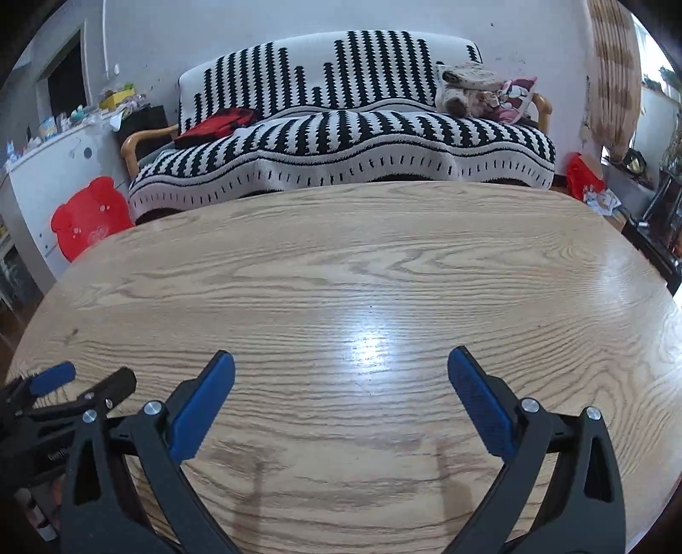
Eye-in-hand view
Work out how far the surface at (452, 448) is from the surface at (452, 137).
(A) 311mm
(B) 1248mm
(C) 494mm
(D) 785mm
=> D
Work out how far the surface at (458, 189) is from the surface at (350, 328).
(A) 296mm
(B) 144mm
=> A
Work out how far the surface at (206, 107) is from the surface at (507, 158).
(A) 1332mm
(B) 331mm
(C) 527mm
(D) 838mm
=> A
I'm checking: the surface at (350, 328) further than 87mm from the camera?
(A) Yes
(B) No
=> A
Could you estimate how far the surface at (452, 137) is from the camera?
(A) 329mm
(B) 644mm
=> B
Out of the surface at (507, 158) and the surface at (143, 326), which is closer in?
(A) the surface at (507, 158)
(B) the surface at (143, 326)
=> B
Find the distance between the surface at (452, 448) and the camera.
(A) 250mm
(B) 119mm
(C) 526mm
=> B
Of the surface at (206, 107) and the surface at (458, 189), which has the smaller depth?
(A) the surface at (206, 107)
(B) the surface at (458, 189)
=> B
